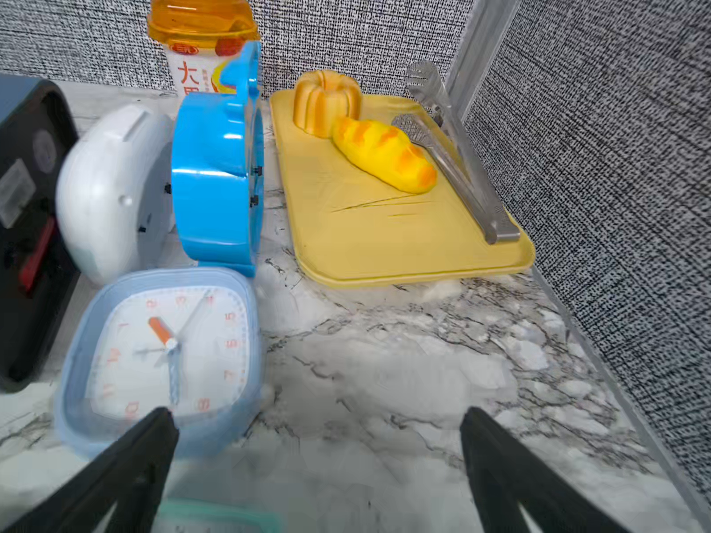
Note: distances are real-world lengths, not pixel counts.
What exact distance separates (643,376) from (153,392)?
1.240 ft

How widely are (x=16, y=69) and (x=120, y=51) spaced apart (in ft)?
0.43

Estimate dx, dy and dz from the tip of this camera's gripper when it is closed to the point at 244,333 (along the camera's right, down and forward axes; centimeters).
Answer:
(-5.2, -1.3, 6.8)

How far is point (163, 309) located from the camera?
159mm

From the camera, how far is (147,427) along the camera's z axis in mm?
78

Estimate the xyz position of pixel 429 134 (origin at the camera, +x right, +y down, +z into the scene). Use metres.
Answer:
(0.095, -0.163, 0.403)

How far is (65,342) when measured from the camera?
16.0 cm

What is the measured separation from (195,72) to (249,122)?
0.18m

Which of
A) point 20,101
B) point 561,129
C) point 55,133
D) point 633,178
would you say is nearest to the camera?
point 20,101

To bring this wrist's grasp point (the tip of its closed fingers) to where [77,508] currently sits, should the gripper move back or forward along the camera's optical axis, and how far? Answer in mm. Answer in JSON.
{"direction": "back", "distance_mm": 41}

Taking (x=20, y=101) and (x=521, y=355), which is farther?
(x=521, y=355)

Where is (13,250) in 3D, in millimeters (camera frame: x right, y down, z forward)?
(-167, -7, 126)

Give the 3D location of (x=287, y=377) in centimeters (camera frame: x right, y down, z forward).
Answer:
(-4.3, 6.3, 18.1)

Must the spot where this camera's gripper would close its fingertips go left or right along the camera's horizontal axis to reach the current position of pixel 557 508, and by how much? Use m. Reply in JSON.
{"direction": "right", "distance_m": 0.051}

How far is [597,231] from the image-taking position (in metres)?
0.33

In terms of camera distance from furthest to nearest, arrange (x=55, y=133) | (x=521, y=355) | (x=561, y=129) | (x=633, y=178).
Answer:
1. (x=561, y=129)
2. (x=633, y=178)
3. (x=521, y=355)
4. (x=55, y=133)

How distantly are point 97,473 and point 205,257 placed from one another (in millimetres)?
134

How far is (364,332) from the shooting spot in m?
0.21

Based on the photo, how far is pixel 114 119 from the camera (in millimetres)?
148

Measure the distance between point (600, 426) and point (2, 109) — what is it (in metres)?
0.37

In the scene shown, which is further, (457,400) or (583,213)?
(583,213)

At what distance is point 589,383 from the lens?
0.23 meters

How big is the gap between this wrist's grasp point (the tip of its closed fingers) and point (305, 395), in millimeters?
87

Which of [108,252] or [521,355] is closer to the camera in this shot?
[108,252]

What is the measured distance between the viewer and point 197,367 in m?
0.15

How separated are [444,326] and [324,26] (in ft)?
1.20

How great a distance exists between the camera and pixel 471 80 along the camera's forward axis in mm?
442
